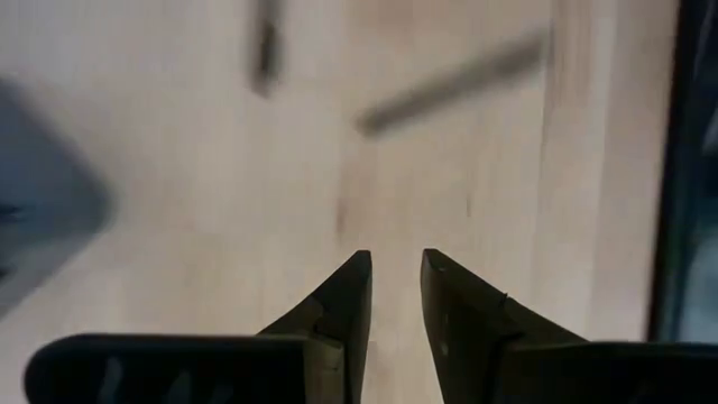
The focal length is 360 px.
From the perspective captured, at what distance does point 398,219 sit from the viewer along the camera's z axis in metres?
0.257

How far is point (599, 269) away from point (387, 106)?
19.9 cm

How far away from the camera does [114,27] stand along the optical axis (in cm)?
23.8

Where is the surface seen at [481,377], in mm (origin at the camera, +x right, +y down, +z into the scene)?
(23, 33, 71)

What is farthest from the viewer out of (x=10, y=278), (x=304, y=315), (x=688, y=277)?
(x=688, y=277)

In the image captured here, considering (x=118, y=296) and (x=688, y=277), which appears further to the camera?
(x=688, y=277)

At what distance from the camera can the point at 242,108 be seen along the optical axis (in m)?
0.246

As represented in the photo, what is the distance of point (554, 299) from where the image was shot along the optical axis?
0.268 m

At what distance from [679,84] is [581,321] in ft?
0.622

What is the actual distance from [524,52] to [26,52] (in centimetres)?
33.5

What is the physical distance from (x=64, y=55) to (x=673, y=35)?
42.5 cm

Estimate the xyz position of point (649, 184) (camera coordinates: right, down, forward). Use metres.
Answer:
(0.214, -0.016, 0.269)

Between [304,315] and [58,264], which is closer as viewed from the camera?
[304,315]

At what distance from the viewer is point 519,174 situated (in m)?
0.261

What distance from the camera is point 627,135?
266 mm

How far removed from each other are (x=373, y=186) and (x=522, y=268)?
12.5cm

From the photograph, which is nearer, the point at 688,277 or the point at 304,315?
the point at 304,315

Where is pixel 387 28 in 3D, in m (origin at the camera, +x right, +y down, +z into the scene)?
(0.017, -0.123, 0.250)

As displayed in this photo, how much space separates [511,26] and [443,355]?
246 mm

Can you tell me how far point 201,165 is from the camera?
0.807 feet

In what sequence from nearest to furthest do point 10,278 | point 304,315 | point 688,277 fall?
1. point 304,315
2. point 10,278
3. point 688,277

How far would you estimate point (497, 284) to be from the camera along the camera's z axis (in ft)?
0.867

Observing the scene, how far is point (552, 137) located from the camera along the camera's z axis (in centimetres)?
26.2
